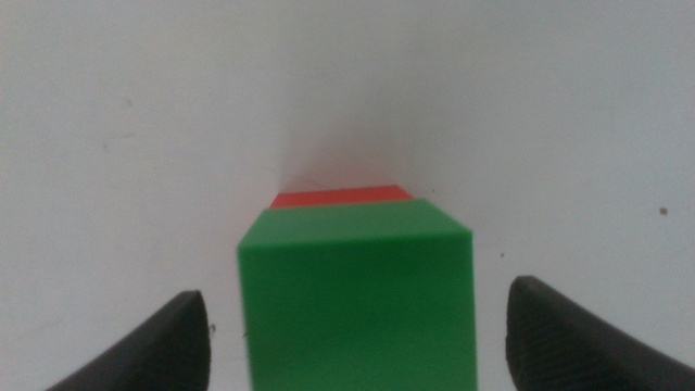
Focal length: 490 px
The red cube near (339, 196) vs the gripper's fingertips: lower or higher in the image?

higher

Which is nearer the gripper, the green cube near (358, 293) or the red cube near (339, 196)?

green cube

